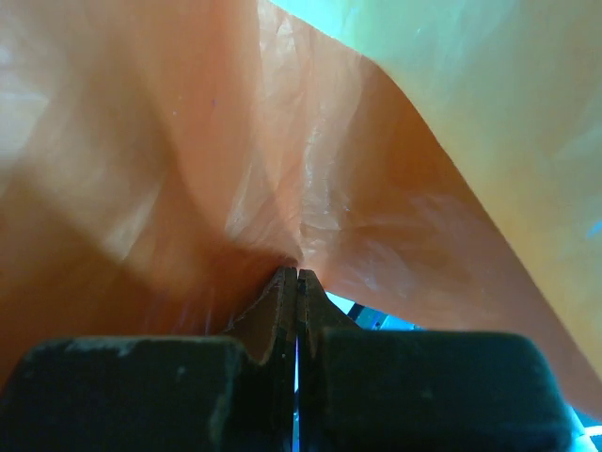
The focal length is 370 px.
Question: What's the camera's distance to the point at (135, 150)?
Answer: approx. 2.8 in

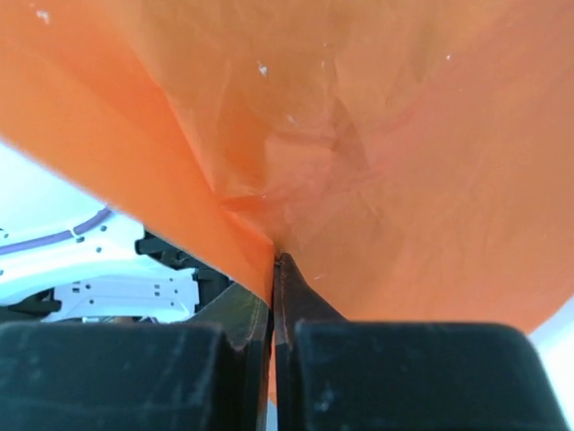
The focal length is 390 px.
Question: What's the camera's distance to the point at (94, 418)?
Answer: approx. 1.1 in

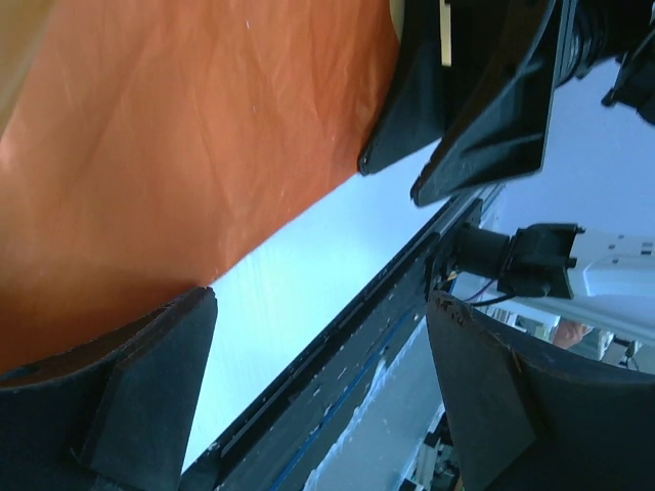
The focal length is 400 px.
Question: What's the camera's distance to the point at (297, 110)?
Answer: approx. 7.9 in

